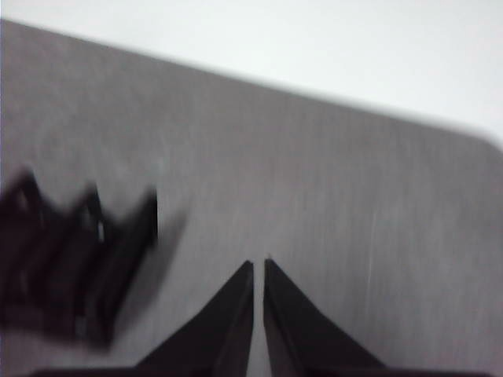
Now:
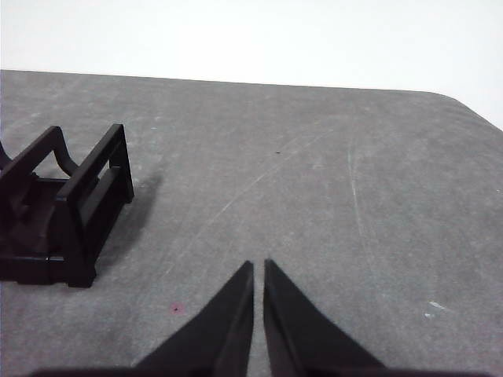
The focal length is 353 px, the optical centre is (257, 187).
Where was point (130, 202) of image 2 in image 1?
[153, 250]
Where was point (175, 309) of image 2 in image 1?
out of view
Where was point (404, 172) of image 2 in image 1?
[427, 247]
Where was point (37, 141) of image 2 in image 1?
[74, 207]
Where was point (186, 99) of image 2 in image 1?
[224, 101]
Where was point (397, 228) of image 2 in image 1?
[403, 327]
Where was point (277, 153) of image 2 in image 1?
[305, 199]
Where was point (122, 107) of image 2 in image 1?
[159, 106]
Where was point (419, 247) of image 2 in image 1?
[418, 355]
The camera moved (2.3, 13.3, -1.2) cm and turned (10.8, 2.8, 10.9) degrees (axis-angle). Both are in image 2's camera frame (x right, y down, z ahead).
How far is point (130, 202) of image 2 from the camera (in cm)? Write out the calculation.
Same point in image 1: (153, 250)
Lens distortion: small
Corrected for the turn = (153, 250) rotated by (-10.8, -2.8, -10.9) degrees = (149, 345)
Parallax in y = 345 - 202 = 143 px
Pixels from centre = 345 - 187 = 158 px
Depth = (focal length * move down - pixels from centre * move ahead) / parallax = (353 * 13.3 - 158 * (-1.2)) / 143 = (4694.9 - (-189.6)) / 143 = 4884.5 / 143 = 34.2 cm
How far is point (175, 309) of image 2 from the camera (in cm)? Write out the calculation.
Same point in image 1: out of view, so can't triangulate
Depth by eye ~ 24.8 cm
